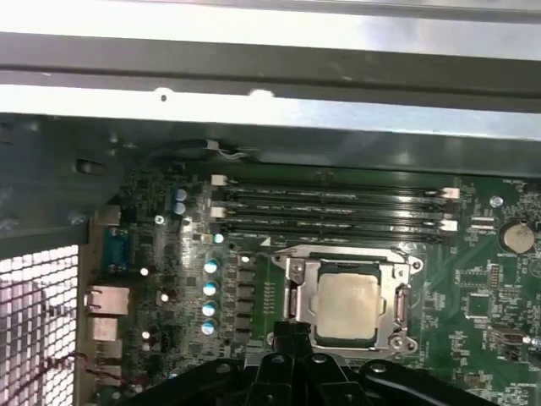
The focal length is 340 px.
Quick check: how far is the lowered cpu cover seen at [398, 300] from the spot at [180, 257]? approx. 0.149m
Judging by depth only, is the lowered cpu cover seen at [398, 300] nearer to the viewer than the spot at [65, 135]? no
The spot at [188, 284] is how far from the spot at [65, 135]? approx. 0.130m
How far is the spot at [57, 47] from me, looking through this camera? approx. 0.078m
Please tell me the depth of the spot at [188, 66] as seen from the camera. approx. 0.078m
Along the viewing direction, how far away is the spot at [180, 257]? approx. 0.228m
